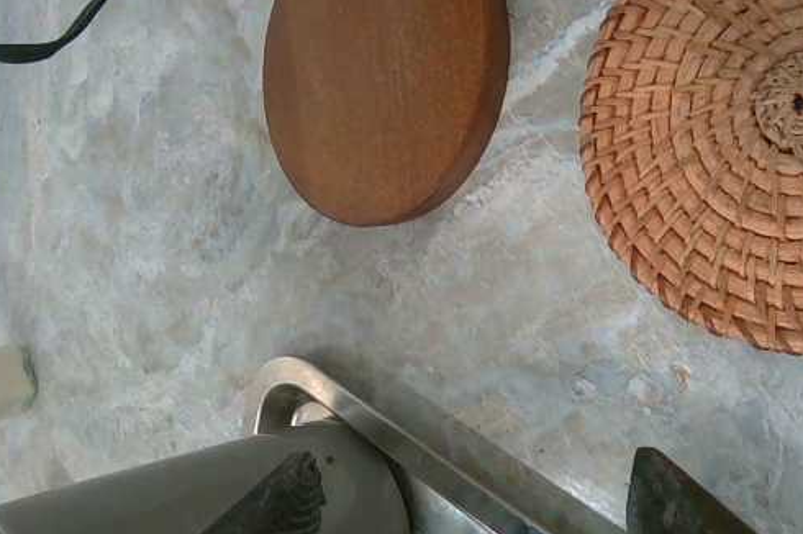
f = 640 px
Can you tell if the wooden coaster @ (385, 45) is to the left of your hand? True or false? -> true
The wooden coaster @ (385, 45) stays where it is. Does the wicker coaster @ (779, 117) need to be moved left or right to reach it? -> left
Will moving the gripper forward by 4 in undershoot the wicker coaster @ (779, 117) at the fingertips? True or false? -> false
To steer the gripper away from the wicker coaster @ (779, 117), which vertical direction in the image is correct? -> down
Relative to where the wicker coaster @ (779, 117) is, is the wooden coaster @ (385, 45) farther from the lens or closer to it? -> farther
